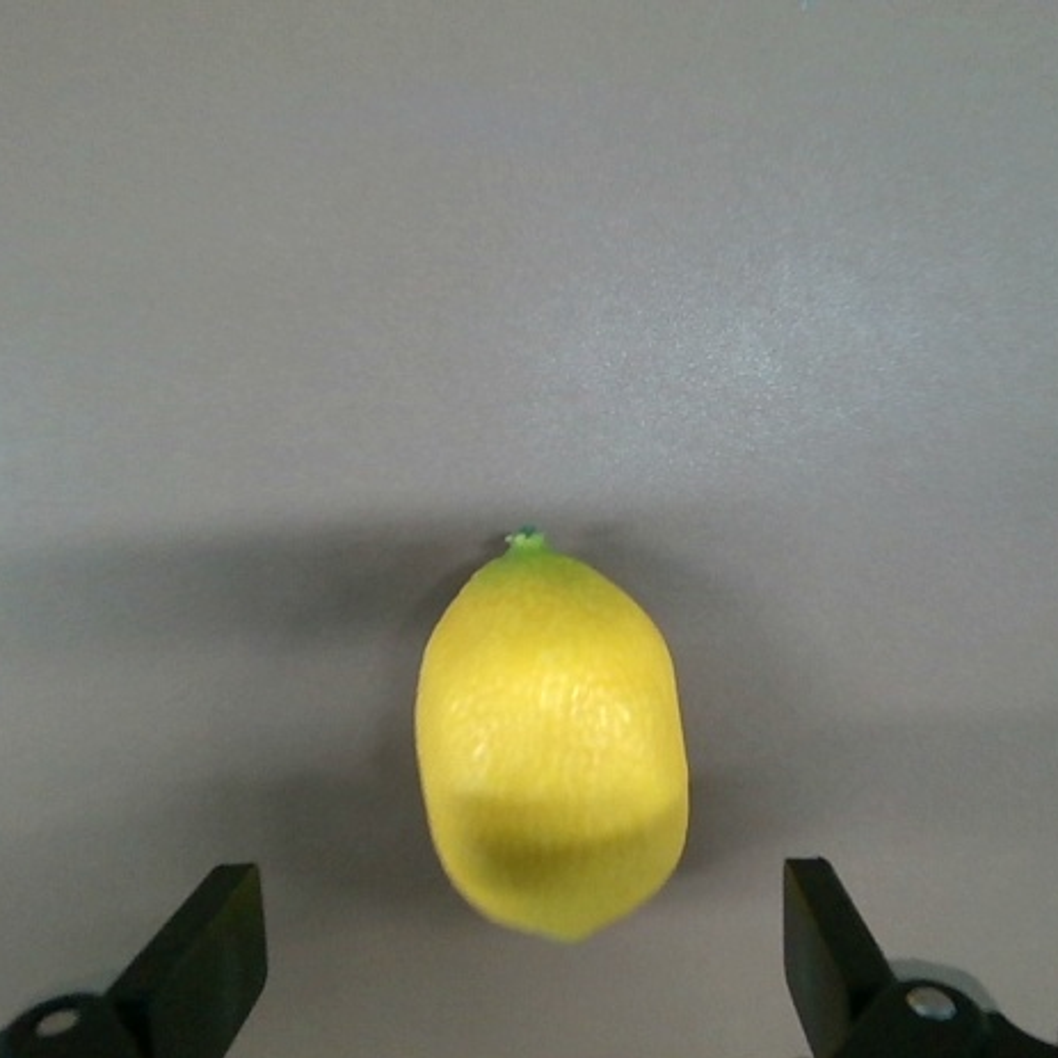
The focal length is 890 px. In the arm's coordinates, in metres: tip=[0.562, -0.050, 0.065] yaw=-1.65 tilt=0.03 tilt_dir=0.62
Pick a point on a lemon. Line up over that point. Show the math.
Lemon: pixel (549, 743)
Where the gripper would land: (528, 856)
Error right in the picture ≈ 0.004 m
Error up in the picture ≈ 0.022 m
Picture right, in the arm's axes = (cos(yaw), sin(yaw)) = (cos(-1.65), sin(-1.65)) = (-0.079, -0.997)
Picture up, in the arm's axes = (-sin(yaw), cos(yaw)) = (0.997, -0.079)
Move = error right * picture right + error up * picture up = 0.004 * (-0.079, -0.997) + 0.022 * (0.997, -0.079) = (0.022, -0.006) m
Goal = tip + move = (0.562, -0.050) + (0.022, -0.006) = (0.584, -0.056) m
Length of the move = sqrt(0.022^2 + (-0.006)^2) = 0.023 m
Lined up already (within 0.02 m)? 0.023 >= 0.02, so no
